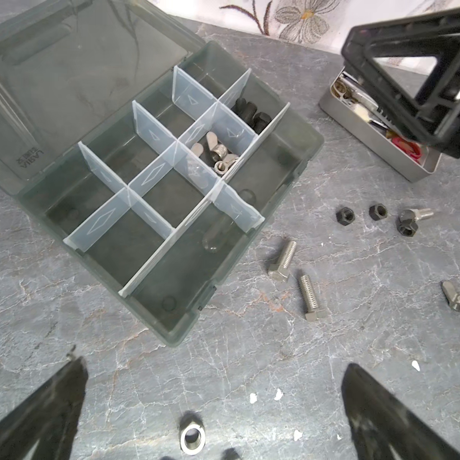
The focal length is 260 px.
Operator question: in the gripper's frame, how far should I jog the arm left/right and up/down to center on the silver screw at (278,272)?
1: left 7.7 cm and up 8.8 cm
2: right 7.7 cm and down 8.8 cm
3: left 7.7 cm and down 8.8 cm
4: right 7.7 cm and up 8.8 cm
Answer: 2
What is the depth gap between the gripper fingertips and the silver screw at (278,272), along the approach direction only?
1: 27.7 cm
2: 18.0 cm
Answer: 2
